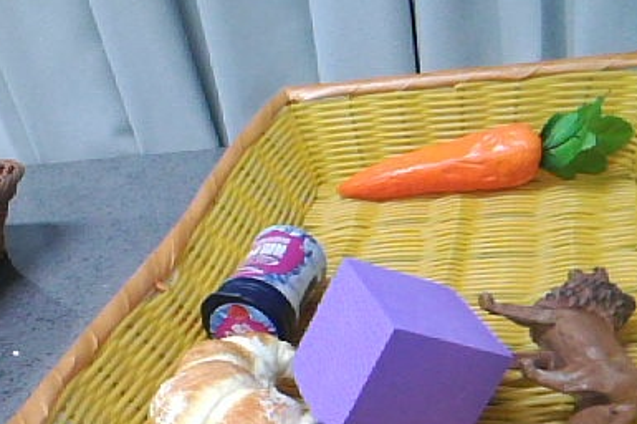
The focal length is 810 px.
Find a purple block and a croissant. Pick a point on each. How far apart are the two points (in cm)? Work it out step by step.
Purple block: pixel (399, 366), depth ≈ 31.1 cm
Croissant: pixel (222, 401), depth ≈ 34.0 cm
Offset in the image plane ≈ 7.2 cm
Depth offset = 34.0 - 31.1 = 2.9 cm
Straight-line distance = √(offset in the image plane² + depth offset²) = √(7.2² + 2.9²) = 7.8 cm
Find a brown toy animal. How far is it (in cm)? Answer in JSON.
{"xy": [576, 322], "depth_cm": 36.9}
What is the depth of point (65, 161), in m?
0.83
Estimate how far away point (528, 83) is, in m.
0.56
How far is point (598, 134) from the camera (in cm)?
53.2
